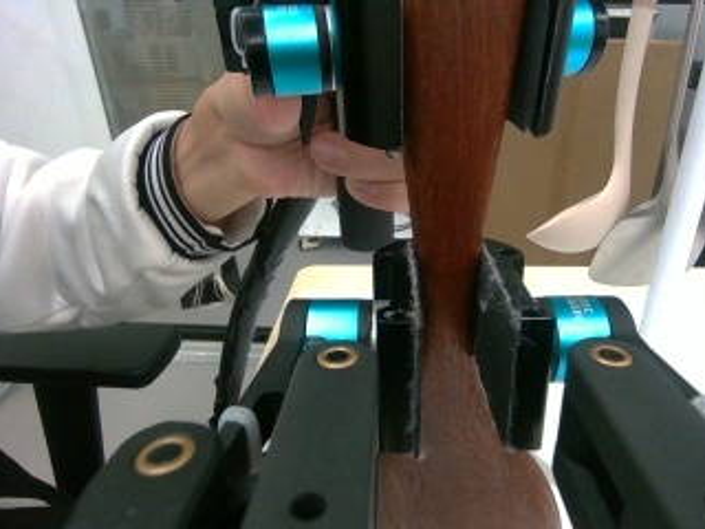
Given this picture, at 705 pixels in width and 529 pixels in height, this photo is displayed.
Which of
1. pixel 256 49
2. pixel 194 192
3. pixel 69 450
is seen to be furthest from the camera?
pixel 69 450

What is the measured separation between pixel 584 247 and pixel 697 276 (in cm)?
35.8

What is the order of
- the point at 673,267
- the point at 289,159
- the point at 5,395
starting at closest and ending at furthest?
the point at 289,159 → the point at 673,267 → the point at 5,395

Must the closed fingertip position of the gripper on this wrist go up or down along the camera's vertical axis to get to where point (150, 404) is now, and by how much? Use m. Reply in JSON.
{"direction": "down", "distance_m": 0.376}

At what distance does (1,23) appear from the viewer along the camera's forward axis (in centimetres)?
240.5

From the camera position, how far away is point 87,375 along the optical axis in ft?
1.594

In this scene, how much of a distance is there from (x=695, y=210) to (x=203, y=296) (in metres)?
1.716

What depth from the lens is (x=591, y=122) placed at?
1.625 metres

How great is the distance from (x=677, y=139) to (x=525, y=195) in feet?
4.997

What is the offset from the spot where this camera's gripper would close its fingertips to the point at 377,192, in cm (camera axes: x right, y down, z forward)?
(-0.9, -3.4, 7.2)

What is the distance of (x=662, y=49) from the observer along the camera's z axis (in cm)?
151.1

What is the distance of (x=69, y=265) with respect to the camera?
1.062 ft

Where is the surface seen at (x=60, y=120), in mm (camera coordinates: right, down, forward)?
(-1489, -742, 2582)

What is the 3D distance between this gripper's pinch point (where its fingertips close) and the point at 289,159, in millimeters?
126

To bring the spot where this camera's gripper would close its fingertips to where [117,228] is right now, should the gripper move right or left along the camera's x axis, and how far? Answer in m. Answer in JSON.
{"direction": "left", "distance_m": 0.154}

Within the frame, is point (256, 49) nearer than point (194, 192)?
Yes

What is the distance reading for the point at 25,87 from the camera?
2.525 metres

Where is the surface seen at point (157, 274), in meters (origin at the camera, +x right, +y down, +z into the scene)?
(-0.118, 0.006, 0.302)

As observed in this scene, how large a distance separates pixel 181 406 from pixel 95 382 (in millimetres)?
913

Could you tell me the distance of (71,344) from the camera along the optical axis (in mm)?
514

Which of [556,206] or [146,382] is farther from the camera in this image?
[556,206]

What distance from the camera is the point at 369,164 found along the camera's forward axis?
0.570ft

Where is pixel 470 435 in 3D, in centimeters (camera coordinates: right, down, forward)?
(2.7, 3.9, 10.7)

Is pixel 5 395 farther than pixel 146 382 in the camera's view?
Yes

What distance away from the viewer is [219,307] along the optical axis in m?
1.810

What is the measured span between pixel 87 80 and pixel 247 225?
2.690 m

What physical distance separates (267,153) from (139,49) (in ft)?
8.623
